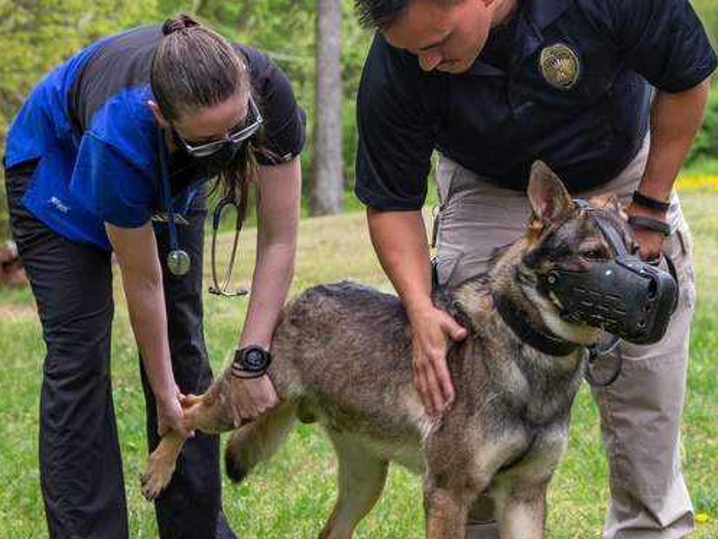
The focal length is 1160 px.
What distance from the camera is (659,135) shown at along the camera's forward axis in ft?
12.0

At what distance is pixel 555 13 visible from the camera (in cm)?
336

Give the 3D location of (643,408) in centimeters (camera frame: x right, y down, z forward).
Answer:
(97, 47, 388)

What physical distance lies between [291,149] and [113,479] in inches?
51.0

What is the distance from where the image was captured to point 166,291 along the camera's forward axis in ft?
13.8

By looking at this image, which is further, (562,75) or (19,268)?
(19,268)

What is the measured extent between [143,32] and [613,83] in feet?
5.09

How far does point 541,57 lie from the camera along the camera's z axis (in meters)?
3.37

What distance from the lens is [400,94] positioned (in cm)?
350

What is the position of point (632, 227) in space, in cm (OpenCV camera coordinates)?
(87, -13, 364)

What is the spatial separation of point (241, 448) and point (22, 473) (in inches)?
84.7

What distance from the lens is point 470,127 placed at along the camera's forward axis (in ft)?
11.6

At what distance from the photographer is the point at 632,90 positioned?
12.0ft

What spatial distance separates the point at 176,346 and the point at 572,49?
185 cm

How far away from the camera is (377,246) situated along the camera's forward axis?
3.71 m

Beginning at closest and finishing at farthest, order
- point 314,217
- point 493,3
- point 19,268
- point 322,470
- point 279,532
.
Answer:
point 493,3
point 279,532
point 322,470
point 19,268
point 314,217

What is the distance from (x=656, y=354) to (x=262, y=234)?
1.40m

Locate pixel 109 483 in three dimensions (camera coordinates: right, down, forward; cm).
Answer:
(-85, 73, 402)

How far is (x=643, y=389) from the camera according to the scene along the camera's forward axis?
3852 millimetres

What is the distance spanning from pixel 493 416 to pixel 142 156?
1280mm

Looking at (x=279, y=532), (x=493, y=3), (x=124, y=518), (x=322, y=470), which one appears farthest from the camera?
(x=322, y=470)

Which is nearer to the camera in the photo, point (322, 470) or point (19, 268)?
point (322, 470)

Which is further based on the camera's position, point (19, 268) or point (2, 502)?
point (19, 268)
